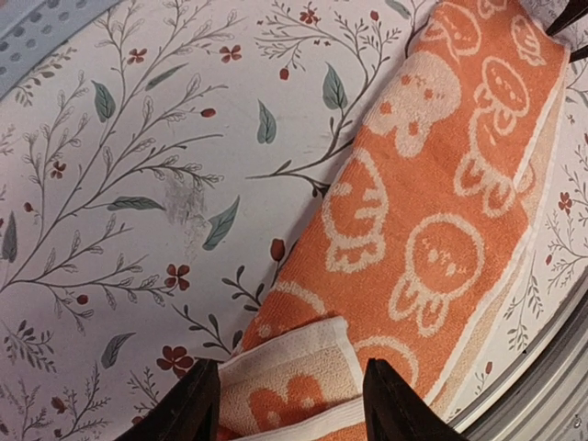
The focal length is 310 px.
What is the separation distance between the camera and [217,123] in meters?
0.16

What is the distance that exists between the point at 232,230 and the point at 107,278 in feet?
0.25

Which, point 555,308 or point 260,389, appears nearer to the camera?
point 260,389

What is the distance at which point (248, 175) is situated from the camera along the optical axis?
0.16 meters

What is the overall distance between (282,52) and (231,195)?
0.301ft

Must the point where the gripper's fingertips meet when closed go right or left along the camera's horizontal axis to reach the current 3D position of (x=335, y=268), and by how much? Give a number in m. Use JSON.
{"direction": "right", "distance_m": 0.021}

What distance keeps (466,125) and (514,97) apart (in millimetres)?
68

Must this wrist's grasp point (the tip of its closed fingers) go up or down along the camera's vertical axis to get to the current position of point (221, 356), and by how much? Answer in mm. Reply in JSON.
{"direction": "down", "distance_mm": 22}

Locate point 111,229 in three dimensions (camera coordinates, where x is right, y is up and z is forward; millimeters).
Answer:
(-99, -7, 153)

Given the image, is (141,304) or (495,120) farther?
(495,120)

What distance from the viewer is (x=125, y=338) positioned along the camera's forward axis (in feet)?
0.48

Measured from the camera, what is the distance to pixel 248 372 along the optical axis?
0.445 ft

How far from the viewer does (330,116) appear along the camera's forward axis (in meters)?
0.17

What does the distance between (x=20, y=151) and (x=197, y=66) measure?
5.31 inches

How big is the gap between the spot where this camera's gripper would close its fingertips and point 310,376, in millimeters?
53

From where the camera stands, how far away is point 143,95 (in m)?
0.16

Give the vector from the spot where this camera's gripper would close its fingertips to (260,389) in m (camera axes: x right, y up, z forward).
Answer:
(-0.015, -0.031, 0.040)

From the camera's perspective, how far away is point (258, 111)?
166 millimetres

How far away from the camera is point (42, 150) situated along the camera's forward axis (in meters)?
0.15

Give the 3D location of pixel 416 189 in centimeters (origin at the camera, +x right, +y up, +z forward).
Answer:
(6.8, 1.4, 16.0)

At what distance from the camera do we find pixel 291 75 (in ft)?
0.56

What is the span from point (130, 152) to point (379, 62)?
0.16m

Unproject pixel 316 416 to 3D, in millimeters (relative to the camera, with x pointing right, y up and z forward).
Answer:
(12, -96, 129)

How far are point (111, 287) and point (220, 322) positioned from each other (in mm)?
64
